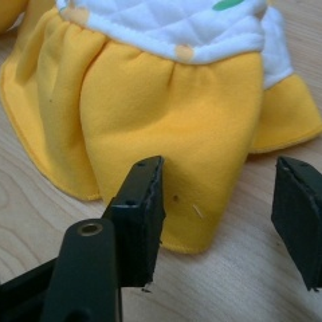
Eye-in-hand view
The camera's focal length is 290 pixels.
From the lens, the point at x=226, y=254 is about 11 cm away.
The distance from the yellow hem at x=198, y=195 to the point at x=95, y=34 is 7 cm.
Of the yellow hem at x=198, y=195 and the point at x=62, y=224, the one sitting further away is the point at x=62, y=224.
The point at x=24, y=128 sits 17 cm from the camera.
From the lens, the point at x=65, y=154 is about 13 cm away.
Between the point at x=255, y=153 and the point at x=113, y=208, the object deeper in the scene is the point at x=255, y=153.
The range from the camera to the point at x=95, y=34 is 11 cm.
